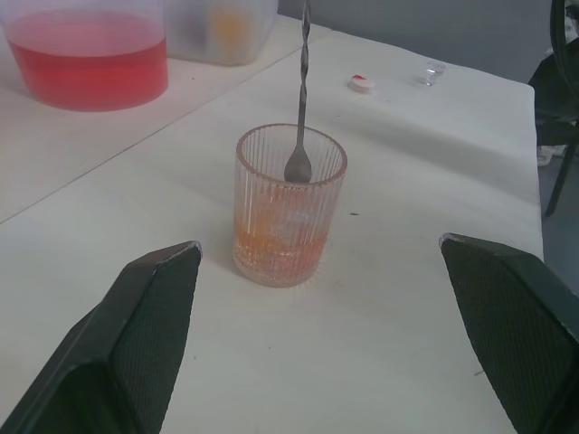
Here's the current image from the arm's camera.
Operator: camera to pixel [322, 357] distance pls
I need it in cm. Roughly is fine. Reply in plain English.
Robot: From the viewpoint of this photo, pixel [322, 357] is 22 centimetres away.
Operator: How far does the camera sit from pixel [261, 197]? I need it in cm. Roughly is fine. Reply in plain English.
Robot: The estimated depth of pixel [261, 197] from the camera is 21 centimetres.
Operator: how about pixel [340, 394], is it farther than 30 centimetres from the camera
Robot: no
Operator: depth from camera for pixel [327, 229]
I need it in cm. Roughly is fine. Reply in plain English.
Robot: The photo places pixel [327, 229] at a depth of 24 centimetres.
Operator: Work out which of pixel [426, 79] and pixel [502, 196] is closer to the camera. Reply in plain English.
Robot: Looking at pixel [426, 79] and pixel [502, 196], what sits nearer the lens is pixel [502, 196].
Operator: Pixel [519, 288] closer than 10 centimetres to the lens?
Robot: yes
